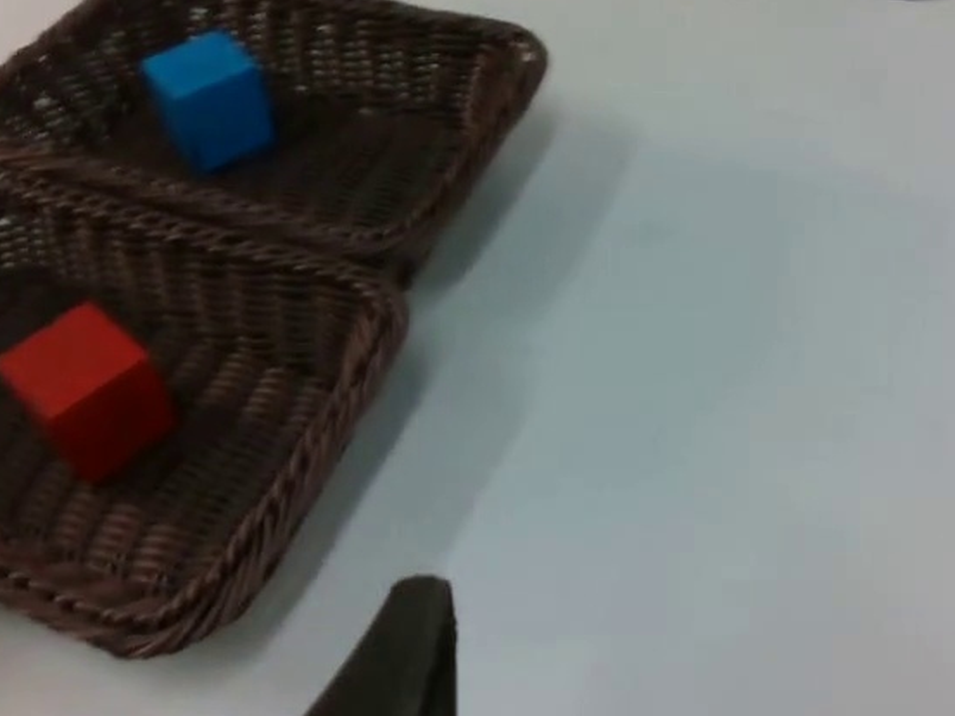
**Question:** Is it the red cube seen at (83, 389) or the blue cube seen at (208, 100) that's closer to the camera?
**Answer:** the red cube

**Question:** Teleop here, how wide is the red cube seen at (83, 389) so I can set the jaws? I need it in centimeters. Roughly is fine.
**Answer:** roughly 5 centimeters

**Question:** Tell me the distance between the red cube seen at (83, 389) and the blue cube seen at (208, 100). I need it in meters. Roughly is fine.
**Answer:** roughly 0.20 meters

